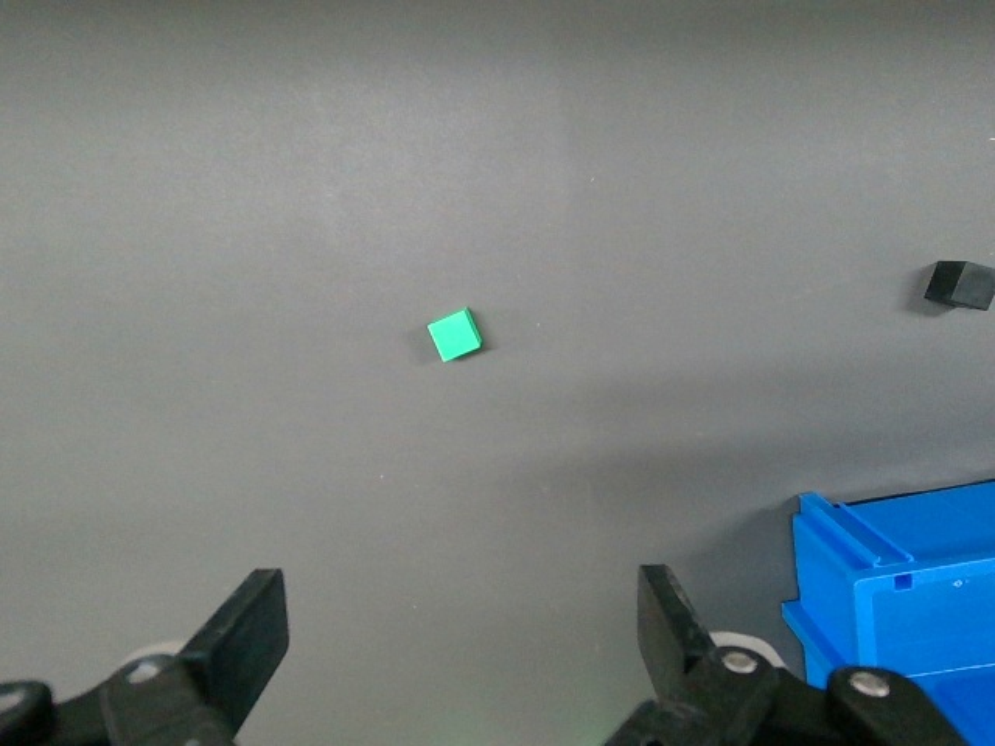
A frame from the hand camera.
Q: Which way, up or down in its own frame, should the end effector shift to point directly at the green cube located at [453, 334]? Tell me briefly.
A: Move up.
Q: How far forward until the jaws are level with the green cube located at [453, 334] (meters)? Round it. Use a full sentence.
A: The along-axis distance from the fingertips to the green cube located at [453, 334] works out to 0.39 m.
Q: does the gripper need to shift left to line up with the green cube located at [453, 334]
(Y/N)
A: Y
